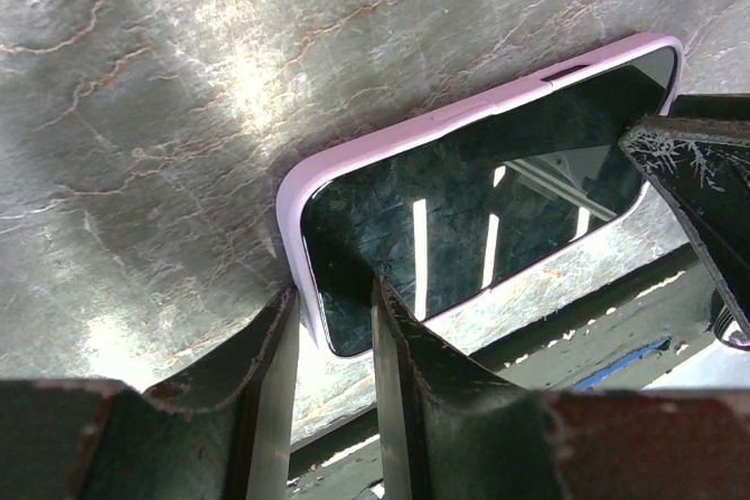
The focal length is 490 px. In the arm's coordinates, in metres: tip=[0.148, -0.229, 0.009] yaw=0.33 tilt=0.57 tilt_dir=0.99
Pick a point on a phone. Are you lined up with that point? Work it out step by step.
Phone: at (440, 203)
Spot straight below the gripper: (335, 293)
Error right in the image: about 0.034 m
Error up in the image: about 0.024 m
Image right, in the arm's axes = (cos(yaw), sin(yaw)) = (cos(0.33), sin(0.33)) = (0.946, 0.324)
Image up, in the arm's axes = (-sin(yaw), cos(yaw)) = (-0.324, 0.946)
Move = error right * image right + error up * image up = 0.034 * (0.946, 0.324) + 0.024 * (-0.324, 0.946) = (0.024, 0.034) m
New position = tip + move = (0.148, -0.229) + (0.024, 0.034) = (0.172, -0.195) m
Length of the move = sqrt(0.024^2 + 0.034^2) = 0.042 m
Lined up (within 0.02 m)? 0.042 >= 0.02, so no
